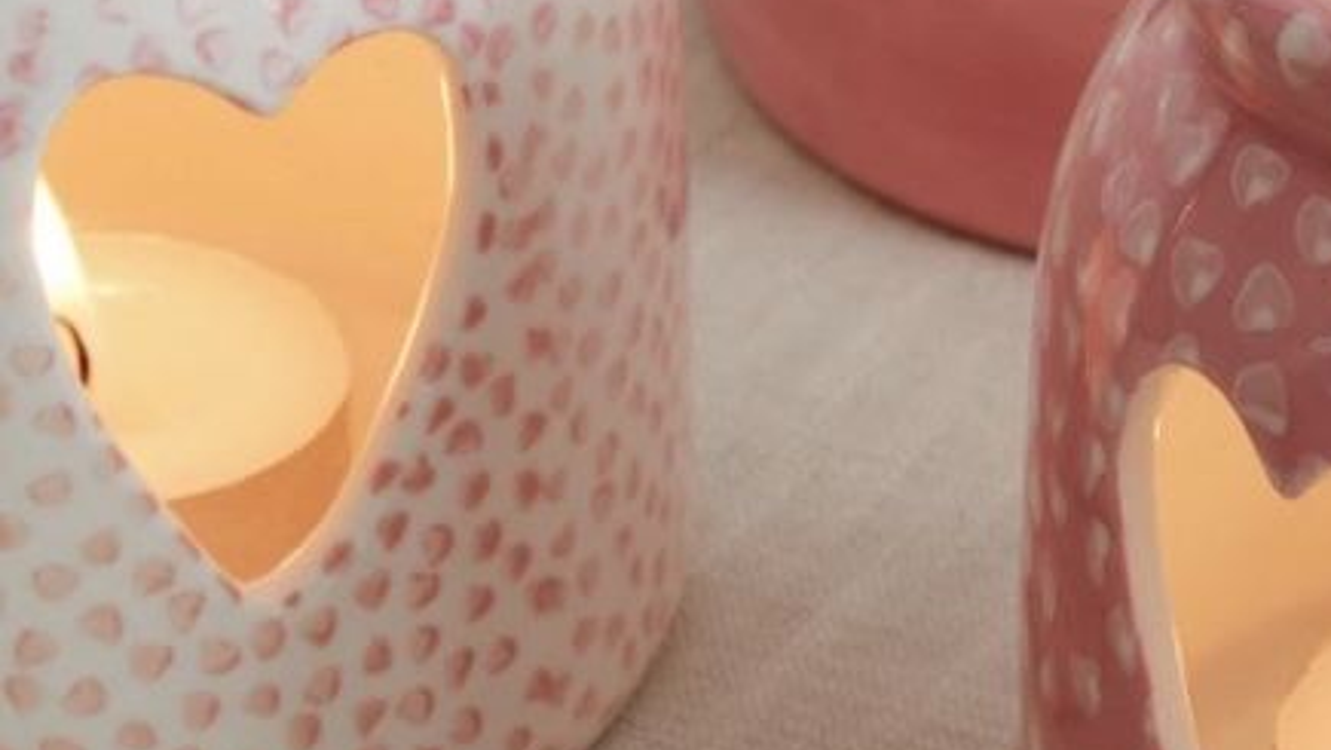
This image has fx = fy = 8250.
Operator: At what distance from the camera does the heart-shaped cutout located at <1298, 662> appear, in cm? Leave out the unit.
Robot: 55.1
Operator: Give the 3D distance separating the heart-shaped cutout located at <1298, 662> and point <677, 748>. Give it in cm. Leave out the unit.
Robot: 4.6
Operator: I want to know how far the tealight candle located at <203, 378> is from the camera. Give it in cm. Leave out the unit.
Robot: 57.4
Operator: How far away from the viewer does point <968, 613> sit, in cm? Leave out the unit.
Robot: 58.1
